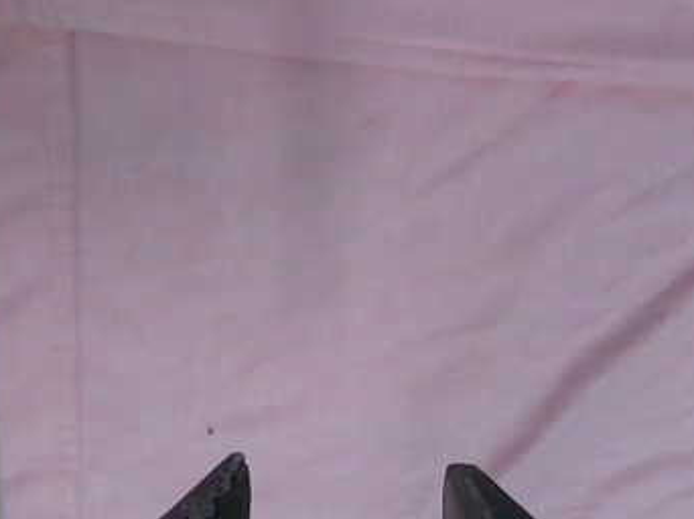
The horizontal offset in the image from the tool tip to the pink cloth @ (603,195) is 71mm right.
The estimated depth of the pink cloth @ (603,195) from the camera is 225mm.
